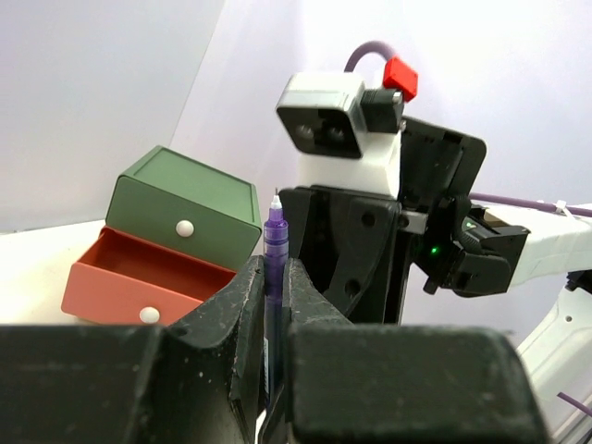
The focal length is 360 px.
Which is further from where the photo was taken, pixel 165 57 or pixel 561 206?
pixel 165 57

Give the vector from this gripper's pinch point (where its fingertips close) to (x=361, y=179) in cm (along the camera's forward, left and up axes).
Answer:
(4.6, -4.4, 4.1)

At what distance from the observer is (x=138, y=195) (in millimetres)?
438

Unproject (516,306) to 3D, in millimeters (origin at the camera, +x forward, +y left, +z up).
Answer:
(699, -442, -158)

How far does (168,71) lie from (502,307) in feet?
2.760

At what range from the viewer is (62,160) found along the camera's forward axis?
26.06 inches

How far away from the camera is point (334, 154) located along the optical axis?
19.7 cm

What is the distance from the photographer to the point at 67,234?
657 mm

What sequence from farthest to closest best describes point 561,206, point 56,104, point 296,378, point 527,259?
point 56,104 → point 561,206 → point 527,259 → point 296,378

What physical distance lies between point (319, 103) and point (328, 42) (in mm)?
657

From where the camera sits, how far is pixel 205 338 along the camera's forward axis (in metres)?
0.069

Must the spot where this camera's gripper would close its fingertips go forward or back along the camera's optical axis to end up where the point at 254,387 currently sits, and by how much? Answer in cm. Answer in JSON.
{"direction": "back", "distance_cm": 5.7}

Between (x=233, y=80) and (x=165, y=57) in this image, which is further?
(x=233, y=80)

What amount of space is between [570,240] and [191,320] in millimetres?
352

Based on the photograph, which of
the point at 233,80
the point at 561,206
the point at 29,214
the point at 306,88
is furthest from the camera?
the point at 233,80

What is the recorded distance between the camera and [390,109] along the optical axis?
6.58 inches

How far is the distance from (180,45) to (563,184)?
78.6 cm

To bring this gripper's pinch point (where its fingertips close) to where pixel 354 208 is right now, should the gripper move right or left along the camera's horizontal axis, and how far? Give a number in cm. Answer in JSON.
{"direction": "right", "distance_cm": 3.7}

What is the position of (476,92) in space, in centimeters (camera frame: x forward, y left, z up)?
(64.6, -33.7, 24.0)

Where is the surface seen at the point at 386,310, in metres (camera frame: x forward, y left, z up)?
(0.205, -0.055, -0.048)

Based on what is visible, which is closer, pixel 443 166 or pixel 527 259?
pixel 443 166

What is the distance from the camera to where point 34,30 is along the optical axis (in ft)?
1.684

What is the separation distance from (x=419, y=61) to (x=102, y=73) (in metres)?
0.579

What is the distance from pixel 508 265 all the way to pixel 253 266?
23.2 cm

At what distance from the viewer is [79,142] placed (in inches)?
26.57

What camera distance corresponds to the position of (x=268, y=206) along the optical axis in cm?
83.6

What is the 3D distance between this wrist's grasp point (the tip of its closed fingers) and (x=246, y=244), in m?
0.333
